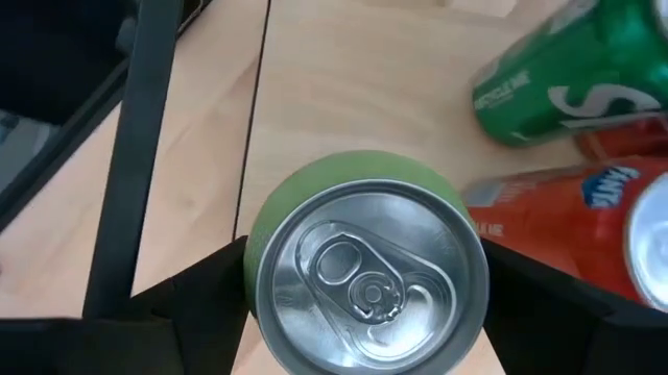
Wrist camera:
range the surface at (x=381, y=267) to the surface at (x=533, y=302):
3.4 cm
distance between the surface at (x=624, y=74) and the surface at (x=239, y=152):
23.1 cm
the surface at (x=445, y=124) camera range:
24.0 cm
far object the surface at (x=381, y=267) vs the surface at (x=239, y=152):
The surface at (x=239, y=152)
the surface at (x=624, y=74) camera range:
13.2 cm
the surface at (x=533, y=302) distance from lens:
7.3 cm
